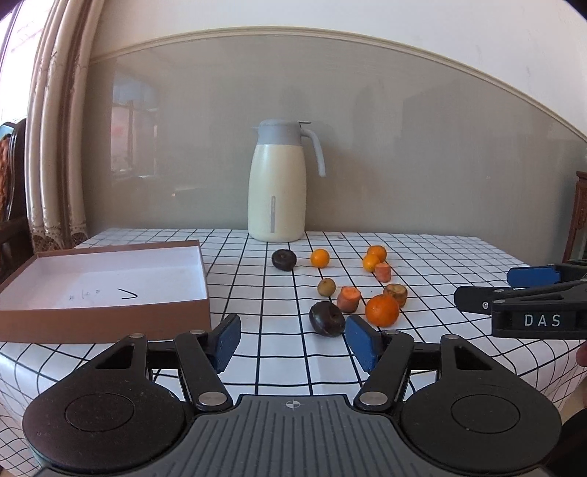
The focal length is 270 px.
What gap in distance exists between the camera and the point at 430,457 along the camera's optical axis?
0.126ft

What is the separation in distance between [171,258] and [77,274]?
185mm

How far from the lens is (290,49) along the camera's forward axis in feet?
1.91

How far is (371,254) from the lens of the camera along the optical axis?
0.48m

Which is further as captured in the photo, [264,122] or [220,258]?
[264,122]

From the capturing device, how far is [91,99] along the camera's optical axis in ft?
1.85

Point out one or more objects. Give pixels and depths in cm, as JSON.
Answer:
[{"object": "dark round fruit", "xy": [326, 318], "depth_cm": 28.9}, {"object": "shallow brown box", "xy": [109, 315], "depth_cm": 23.4}, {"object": "table", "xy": [458, 252], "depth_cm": 59.9}, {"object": "cream jug", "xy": [277, 183], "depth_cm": 56.4}]

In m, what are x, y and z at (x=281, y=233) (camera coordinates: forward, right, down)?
(0.598, -0.025, -0.044)

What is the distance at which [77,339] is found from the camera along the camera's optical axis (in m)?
0.23

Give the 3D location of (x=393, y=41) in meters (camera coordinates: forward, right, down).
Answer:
(0.574, 0.290, -0.611)

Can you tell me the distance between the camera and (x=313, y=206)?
0.72 meters

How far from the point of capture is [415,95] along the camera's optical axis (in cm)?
63.1

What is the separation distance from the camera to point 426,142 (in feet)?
2.22

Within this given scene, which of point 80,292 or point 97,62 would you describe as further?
point 97,62

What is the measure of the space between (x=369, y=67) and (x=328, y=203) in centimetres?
40.9

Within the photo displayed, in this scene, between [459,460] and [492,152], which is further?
[492,152]

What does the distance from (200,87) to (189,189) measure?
28.2cm

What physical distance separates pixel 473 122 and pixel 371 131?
371 mm
